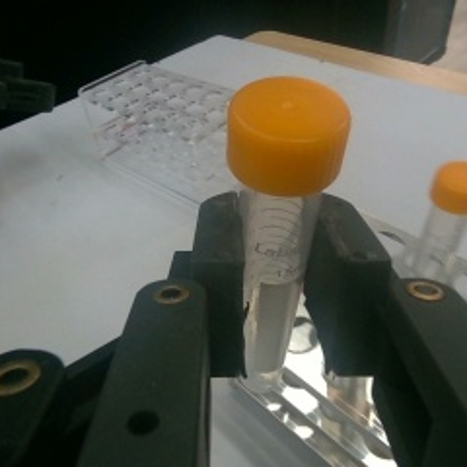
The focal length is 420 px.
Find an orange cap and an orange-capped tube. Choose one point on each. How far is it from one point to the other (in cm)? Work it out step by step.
Orange cap: at (462, 183), depth ~ 15.9 cm
Orange-capped tube: at (287, 123), depth ~ 6.0 cm
Offset across the image ~ 7.6 cm
Depth offset = 15.9 - 6.0 = 9.9 cm
Distance = sqrt(offset across the image**2 + depth offset**2) = sqrt(7.6**2 + 9.9**2) = 12.5 cm
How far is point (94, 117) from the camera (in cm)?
41.7
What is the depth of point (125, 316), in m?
0.289
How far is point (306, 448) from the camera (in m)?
0.218
